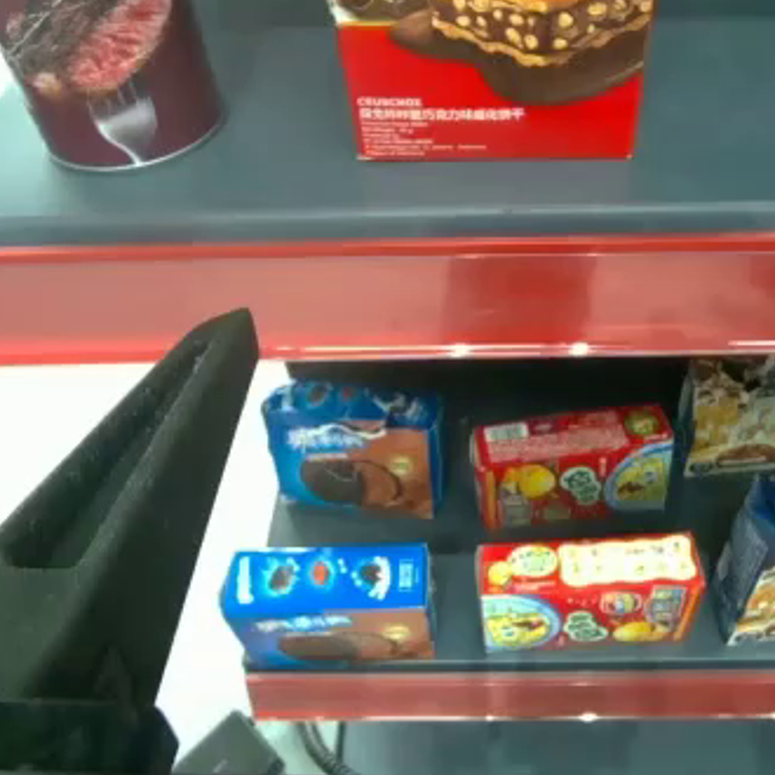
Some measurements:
In the real world, the longest dimension of the blue package at (322, 604) is about 13 cm.
The blue package at (322, 604) lies at roughly 50 cm from the camera.
